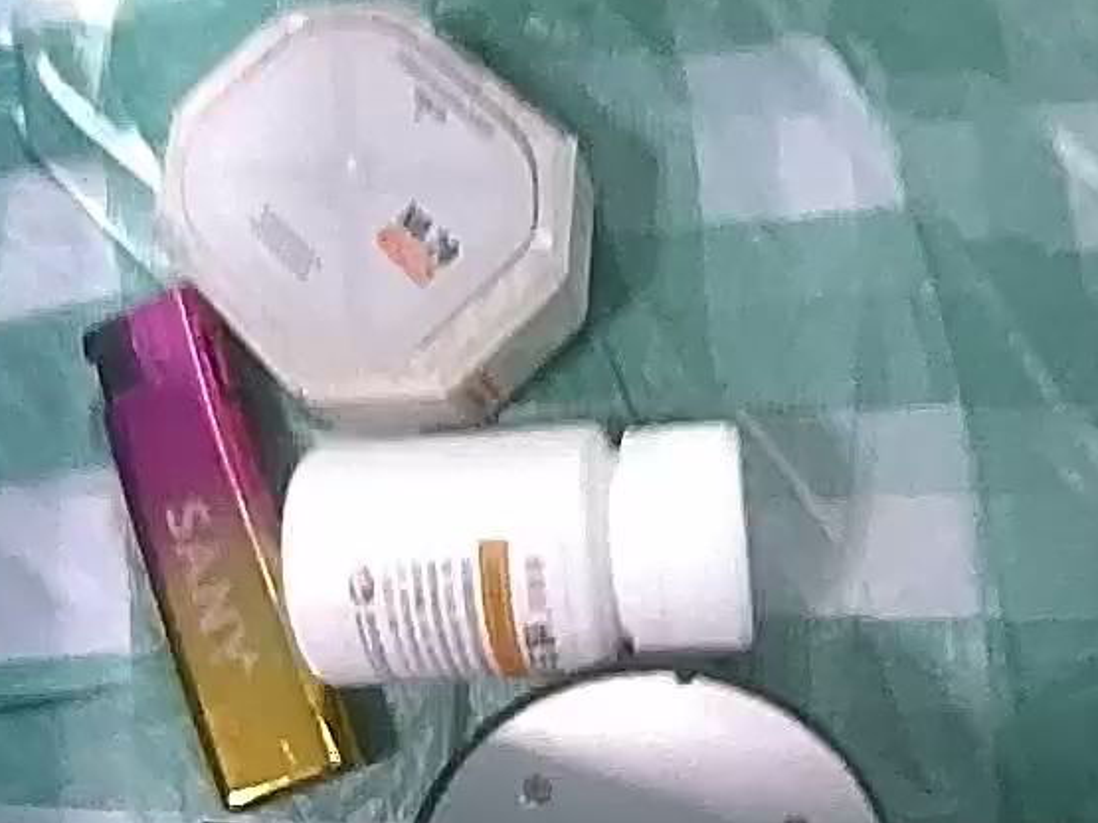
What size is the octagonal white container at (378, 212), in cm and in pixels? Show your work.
Physical size ≈ 5.2 cm
Opposite edges: (248, 346), (508, 85)
Size in the image = √((508 − 248)² + (346 − 85)²) = 368 px
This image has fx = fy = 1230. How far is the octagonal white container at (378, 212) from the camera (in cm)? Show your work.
Depth = focal length × physical size / size in the image = 1230 × 5.2 / 368 = 17.4 cm
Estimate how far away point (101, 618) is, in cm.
18.2
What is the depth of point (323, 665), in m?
0.15
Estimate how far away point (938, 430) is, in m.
0.17
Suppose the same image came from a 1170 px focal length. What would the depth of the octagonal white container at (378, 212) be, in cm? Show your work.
Depth = focal length × physical size / size in the image = 1170 × 5.2 / 368 = 16.5 cm
